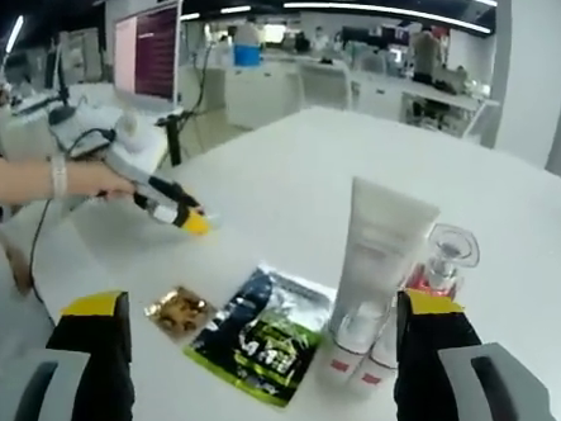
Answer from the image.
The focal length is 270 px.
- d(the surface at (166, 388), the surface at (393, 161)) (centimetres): 68
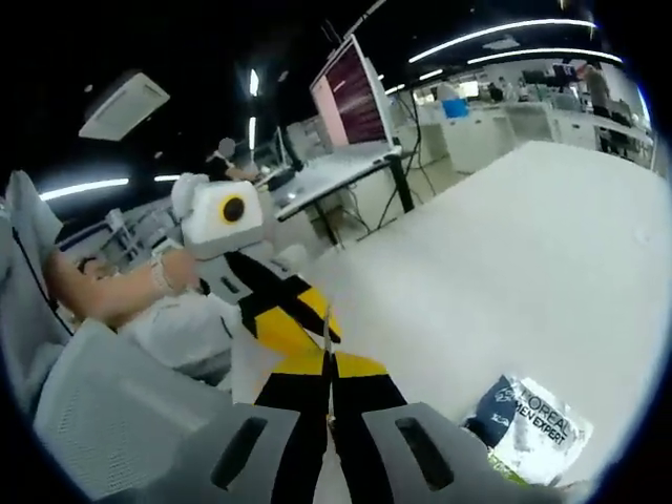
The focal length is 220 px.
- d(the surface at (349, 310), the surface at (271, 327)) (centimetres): 15
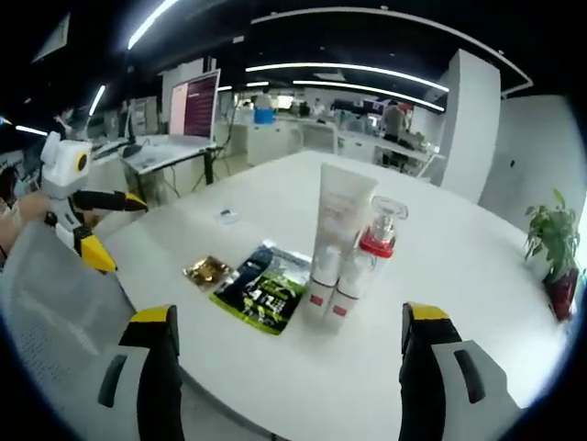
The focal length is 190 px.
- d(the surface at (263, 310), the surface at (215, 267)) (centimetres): 12
